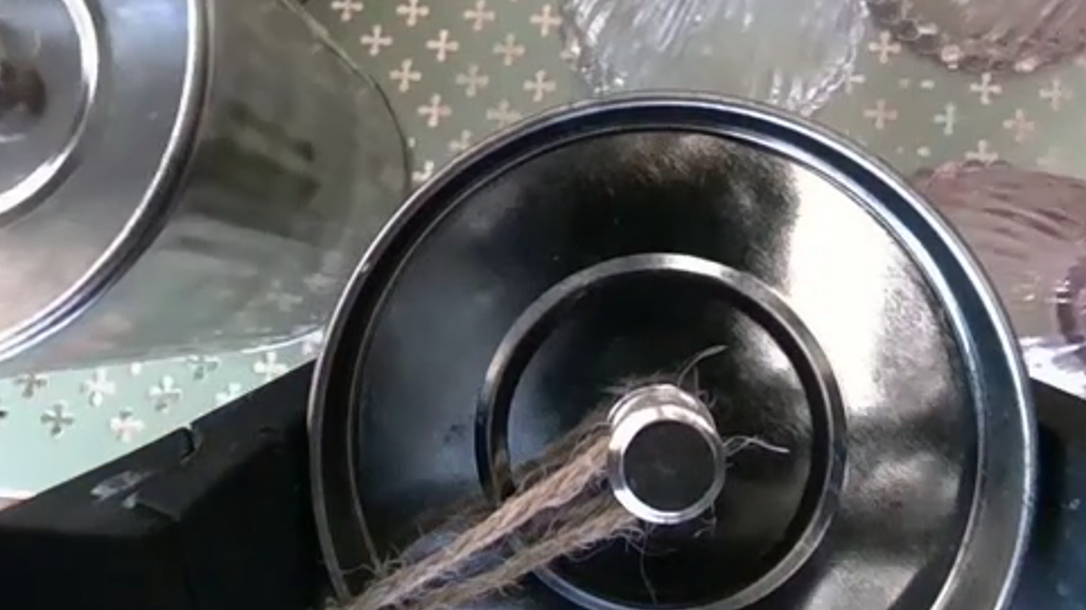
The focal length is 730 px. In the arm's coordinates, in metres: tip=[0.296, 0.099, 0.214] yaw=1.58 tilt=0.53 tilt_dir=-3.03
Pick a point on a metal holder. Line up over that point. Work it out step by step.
Metal holder: at (671, 389)
Going straight down, the gripper lands at: (650, 389)
Error right in the picture ≈ 0.001 m
Error up in the picture ≈ 0.000 m
Picture right, in the arm's axes = (cos(yaw), sin(yaw)) = (cos(1.58), sin(1.58)) = (-0.009, 1.000)
Picture up, in the arm's axes = (-sin(yaw), cos(yaw)) = (-1.000, -0.009)
Move = error right * picture right + error up * picture up = 0.001 * (-0.009, 1.000) + 0.000 * (-1.000, -0.009) = (0.000, 0.001) m
Goal = tip + move = (0.296, 0.099) + (0.000, 0.001) = (0.296, 0.100) m
Distance to move = sqrt(0.000^2 + 0.001^2) = 0.001 m
Already lined up (within 0.02 m)? 0.001 < 0.02, so yes
